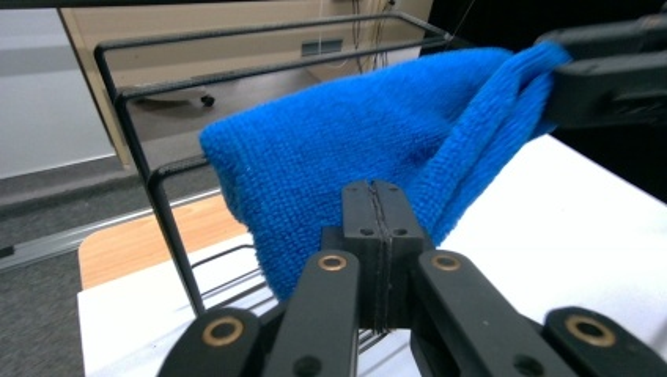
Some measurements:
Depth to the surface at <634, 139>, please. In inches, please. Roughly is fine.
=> roughly 47 in
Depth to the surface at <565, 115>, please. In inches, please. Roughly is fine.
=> roughly 5 in
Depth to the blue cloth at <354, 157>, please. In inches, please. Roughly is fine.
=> roughly 5 in
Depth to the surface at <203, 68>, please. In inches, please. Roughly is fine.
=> roughly 51 in
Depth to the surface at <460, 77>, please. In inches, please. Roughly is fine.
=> roughly 6 in
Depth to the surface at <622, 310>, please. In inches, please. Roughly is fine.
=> roughly 16 in
